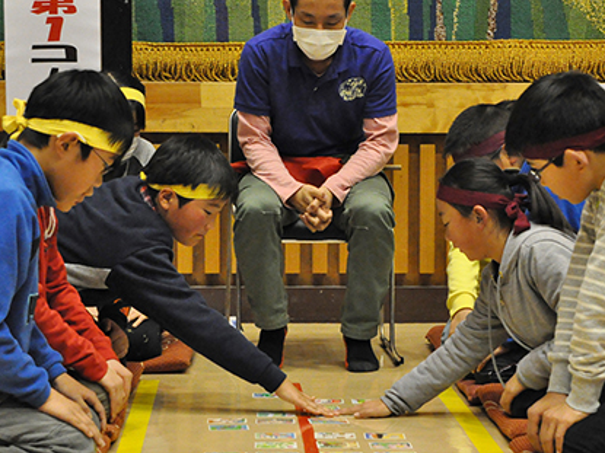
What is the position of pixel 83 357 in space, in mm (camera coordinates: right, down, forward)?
(-523, 314, 2320)

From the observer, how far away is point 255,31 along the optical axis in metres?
4.24

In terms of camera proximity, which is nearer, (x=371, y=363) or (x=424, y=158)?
(x=371, y=363)

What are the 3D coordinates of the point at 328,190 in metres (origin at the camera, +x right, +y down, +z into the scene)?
(0.09, -0.13, 3.31)

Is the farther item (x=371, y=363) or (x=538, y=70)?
(x=538, y=70)

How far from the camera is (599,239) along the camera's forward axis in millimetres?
1929

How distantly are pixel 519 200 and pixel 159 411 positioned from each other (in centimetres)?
114

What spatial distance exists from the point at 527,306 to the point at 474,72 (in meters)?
2.02

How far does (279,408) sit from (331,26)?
4.60ft

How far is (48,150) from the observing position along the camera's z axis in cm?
209

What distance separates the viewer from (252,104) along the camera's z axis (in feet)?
11.4

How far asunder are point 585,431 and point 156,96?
8.69ft

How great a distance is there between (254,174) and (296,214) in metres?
0.22

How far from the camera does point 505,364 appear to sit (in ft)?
9.34

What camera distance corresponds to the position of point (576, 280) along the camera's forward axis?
6.83 ft

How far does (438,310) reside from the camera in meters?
4.28

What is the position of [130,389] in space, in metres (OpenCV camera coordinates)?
(-0.49, 0.47, 2.78)

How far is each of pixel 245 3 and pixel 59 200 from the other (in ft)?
7.58

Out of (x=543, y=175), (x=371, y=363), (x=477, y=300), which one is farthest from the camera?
(x=371, y=363)

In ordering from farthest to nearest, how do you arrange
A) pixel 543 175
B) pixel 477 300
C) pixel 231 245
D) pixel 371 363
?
pixel 231 245 → pixel 371 363 → pixel 477 300 → pixel 543 175

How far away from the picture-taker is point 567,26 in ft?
13.9

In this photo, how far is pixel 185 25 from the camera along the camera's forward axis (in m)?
4.23

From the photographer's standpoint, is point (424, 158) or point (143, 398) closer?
point (143, 398)
